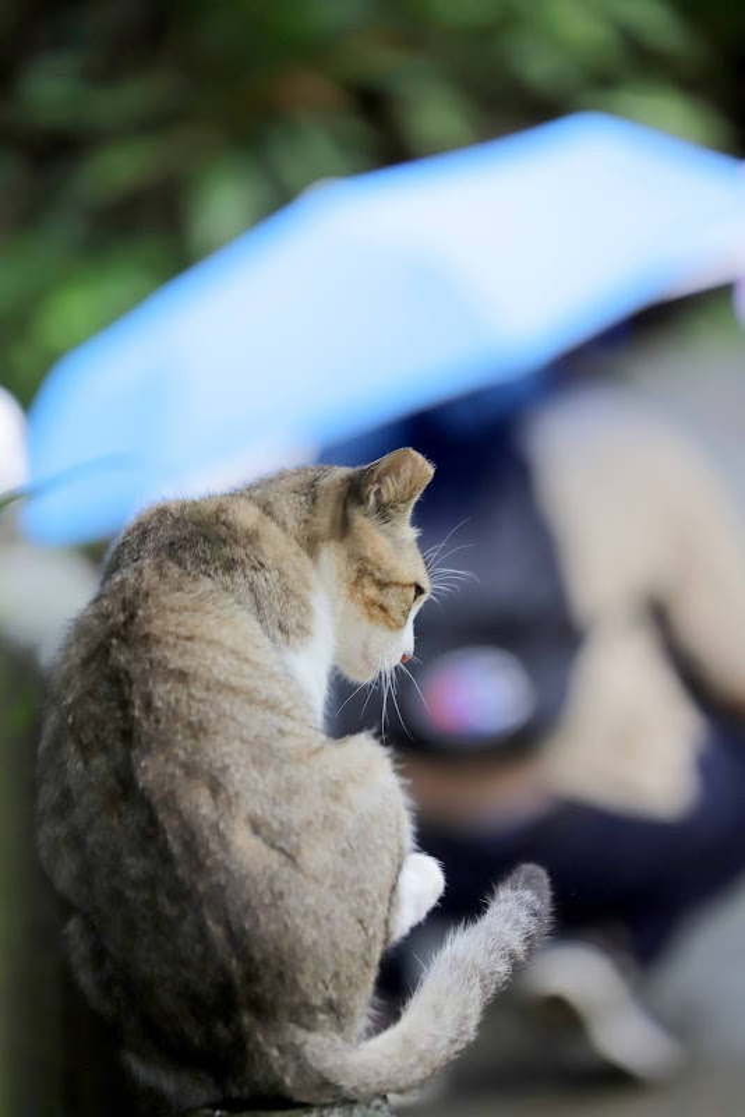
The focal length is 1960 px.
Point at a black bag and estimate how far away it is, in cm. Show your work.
Position in the image: (480, 617)
Opposite edges: (461, 754), (502, 425)
Size in the image = √((502 − 461)² + (754 − 425)²) = 332 px
Real size ≈ 38.0 cm
Distance = focal length × real size ÷ size in the image = 1960 × 38.0 ÷ 332 = 224.3 cm
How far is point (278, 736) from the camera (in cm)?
197.8
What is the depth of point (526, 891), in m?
2.008
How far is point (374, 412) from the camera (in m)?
2.280
